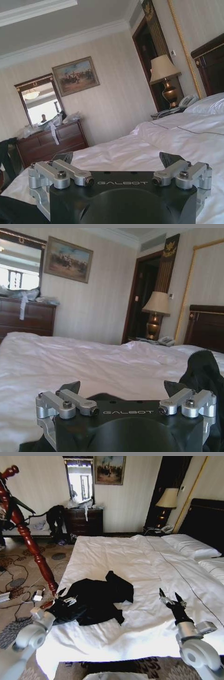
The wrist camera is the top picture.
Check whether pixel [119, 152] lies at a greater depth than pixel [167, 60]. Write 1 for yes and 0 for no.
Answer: 0
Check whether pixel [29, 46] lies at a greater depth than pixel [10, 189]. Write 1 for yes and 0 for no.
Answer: 1
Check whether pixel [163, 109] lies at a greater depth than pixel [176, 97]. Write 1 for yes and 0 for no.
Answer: 1
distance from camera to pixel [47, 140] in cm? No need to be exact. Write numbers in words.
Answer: Three hundred ten centimetres.
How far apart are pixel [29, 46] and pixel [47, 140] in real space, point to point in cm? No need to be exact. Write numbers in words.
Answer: One hundred eighty-five centimetres.
